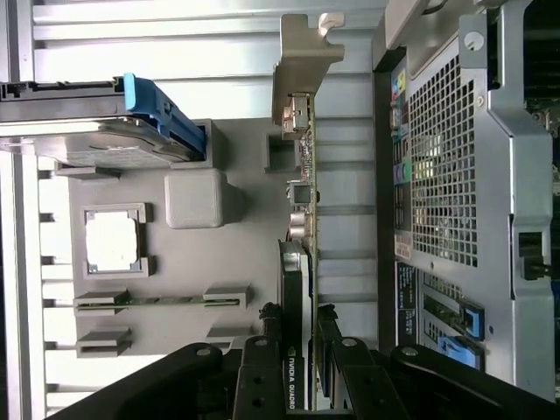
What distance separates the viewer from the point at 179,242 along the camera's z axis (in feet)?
1.019

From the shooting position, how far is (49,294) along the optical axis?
1.058ft

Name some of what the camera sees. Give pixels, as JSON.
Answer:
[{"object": "gpu", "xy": [304, 184]}]

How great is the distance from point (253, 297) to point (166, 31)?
0.840ft

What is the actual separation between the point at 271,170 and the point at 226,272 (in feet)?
0.330

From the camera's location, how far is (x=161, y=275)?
31.1 centimetres

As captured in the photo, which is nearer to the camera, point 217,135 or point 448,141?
point 448,141

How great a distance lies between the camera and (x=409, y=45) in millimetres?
248

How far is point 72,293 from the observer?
0.321 metres

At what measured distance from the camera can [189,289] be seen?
311 millimetres

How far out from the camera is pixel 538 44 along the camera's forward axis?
28.4 cm

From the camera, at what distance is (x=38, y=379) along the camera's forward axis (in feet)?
1.062

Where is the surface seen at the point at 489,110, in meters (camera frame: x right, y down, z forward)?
(0.096, -0.047, 0.155)

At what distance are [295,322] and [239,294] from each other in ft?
0.510

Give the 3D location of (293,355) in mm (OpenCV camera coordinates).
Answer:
(6, 57, 139)

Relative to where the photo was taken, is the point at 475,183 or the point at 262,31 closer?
the point at 475,183

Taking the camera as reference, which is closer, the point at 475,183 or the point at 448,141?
the point at 475,183

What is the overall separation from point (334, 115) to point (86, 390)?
0.350 m
